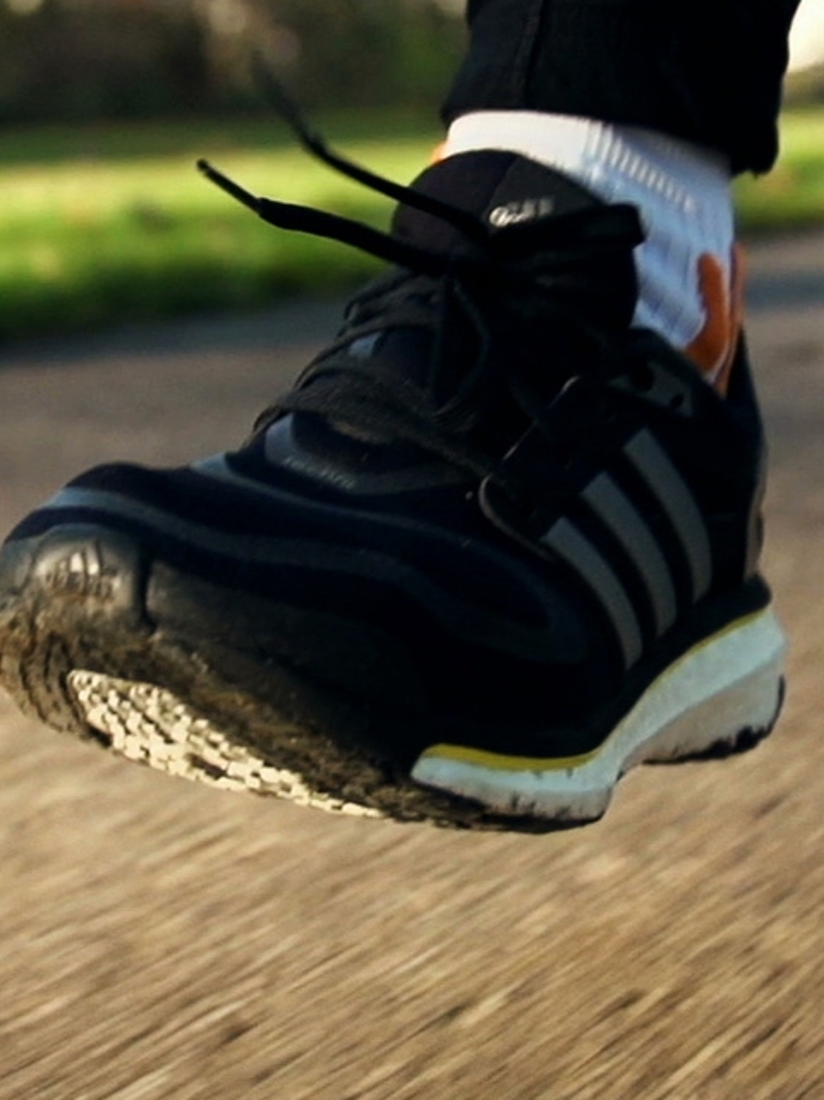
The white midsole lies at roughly 0.990 metres from the camera.
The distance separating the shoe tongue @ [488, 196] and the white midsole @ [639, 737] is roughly 0.189 metres.
